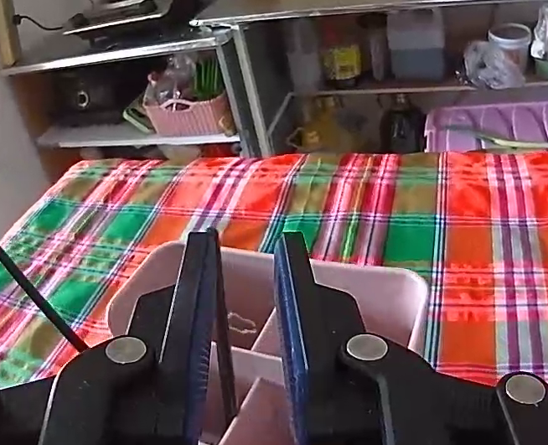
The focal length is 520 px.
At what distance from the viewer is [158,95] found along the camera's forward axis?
129.1 cm

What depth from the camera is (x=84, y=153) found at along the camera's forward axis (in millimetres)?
1626

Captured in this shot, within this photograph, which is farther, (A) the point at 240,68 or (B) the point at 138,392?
(A) the point at 240,68

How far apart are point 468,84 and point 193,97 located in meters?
0.75

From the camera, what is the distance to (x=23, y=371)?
1.288ft

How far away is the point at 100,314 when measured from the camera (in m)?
0.44

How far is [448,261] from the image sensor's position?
1.367 ft

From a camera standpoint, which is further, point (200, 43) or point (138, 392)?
point (200, 43)

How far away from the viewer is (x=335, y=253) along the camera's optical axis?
0.46 metres

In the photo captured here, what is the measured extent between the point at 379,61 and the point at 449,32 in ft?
0.74

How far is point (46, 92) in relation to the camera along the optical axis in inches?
58.34

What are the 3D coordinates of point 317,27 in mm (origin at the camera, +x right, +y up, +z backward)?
(125, 538, -1361)

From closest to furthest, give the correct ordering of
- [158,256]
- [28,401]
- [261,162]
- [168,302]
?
[28,401], [168,302], [158,256], [261,162]

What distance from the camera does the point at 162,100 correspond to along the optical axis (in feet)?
4.20

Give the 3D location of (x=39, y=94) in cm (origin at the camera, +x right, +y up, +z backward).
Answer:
(-73.1, 37.9, -145.6)

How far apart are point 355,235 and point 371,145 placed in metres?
1.18

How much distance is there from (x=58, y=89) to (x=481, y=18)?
130.1 cm
